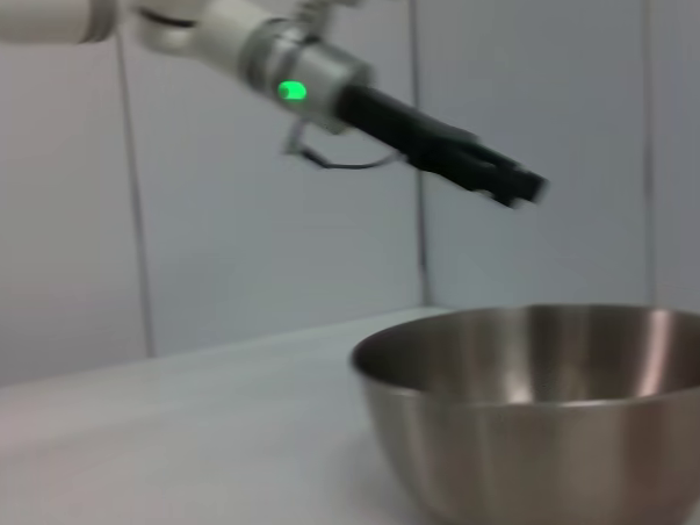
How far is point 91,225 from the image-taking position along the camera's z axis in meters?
0.843

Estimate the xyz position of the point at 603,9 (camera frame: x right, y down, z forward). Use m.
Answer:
(0.254, -0.253, 0.712)

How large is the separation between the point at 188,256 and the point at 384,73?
1.281 ft

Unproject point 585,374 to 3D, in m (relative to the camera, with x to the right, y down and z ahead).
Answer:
(0.157, 0.075, 0.471)

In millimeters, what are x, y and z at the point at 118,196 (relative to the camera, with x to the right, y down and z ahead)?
(-279, -79, 856)

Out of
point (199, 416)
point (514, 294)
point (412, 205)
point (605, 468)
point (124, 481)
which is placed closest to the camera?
point (605, 468)

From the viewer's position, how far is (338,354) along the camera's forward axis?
2.657 feet

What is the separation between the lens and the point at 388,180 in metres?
1.043

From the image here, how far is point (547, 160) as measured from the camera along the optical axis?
2.657 feet

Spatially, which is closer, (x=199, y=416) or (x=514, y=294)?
(x=199, y=416)

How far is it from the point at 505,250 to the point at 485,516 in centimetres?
58.8

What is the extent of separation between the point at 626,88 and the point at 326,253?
0.459m

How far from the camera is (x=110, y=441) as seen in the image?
1.877 feet

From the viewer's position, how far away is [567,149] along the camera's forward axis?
0.778 m

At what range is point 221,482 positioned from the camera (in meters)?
0.471

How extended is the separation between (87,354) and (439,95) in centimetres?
57.3

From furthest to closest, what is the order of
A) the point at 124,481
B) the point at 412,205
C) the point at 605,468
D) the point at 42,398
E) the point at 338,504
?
1. the point at 412,205
2. the point at 42,398
3. the point at 124,481
4. the point at 338,504
5. the point at 605,468

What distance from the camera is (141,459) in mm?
526

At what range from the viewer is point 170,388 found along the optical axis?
0.727 metres

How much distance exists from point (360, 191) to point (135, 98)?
0.333 metres

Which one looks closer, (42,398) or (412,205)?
(42,398)

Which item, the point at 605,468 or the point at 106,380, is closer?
the point at 605,468

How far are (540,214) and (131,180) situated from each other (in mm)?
493
